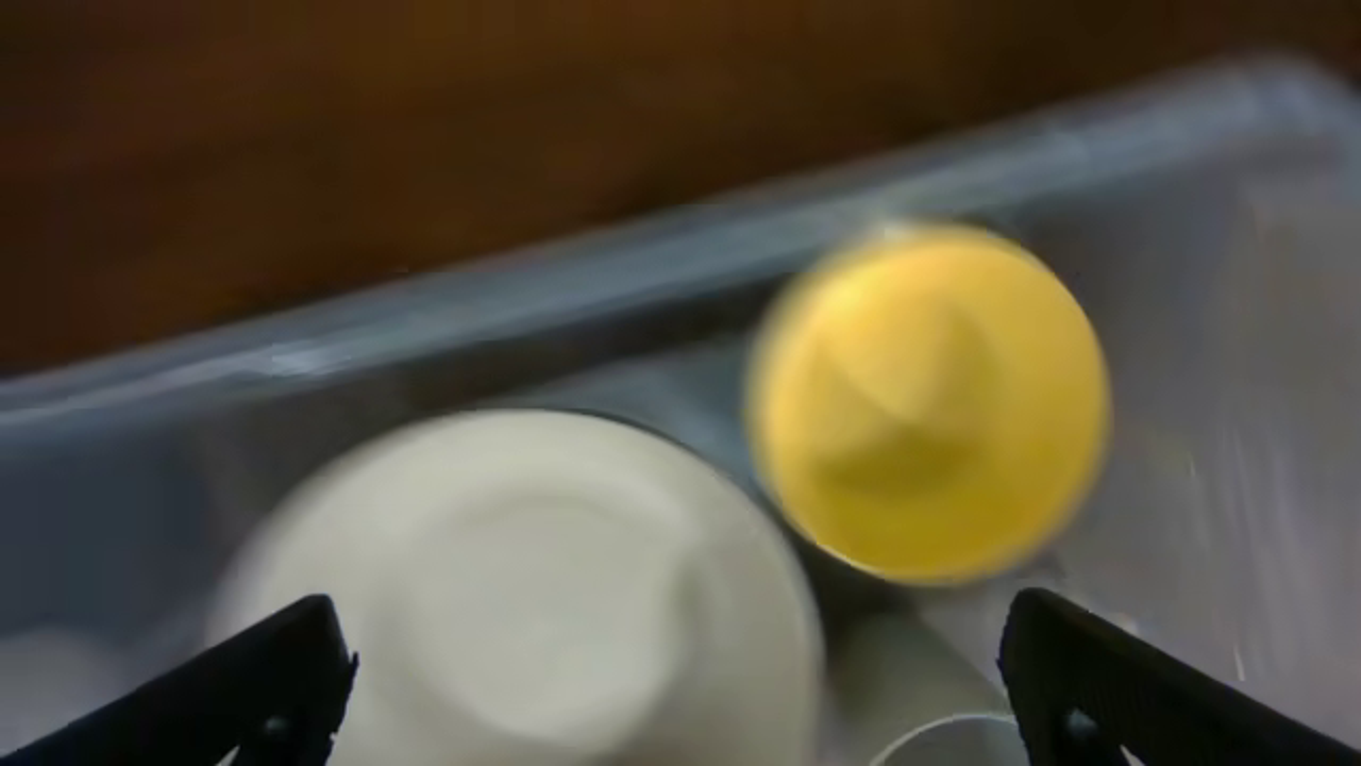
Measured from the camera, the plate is 28.2 cm away.
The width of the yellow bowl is 12.0 cm.
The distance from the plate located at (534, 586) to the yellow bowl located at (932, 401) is 17.7 cm.
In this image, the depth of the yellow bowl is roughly 27.6 cm.
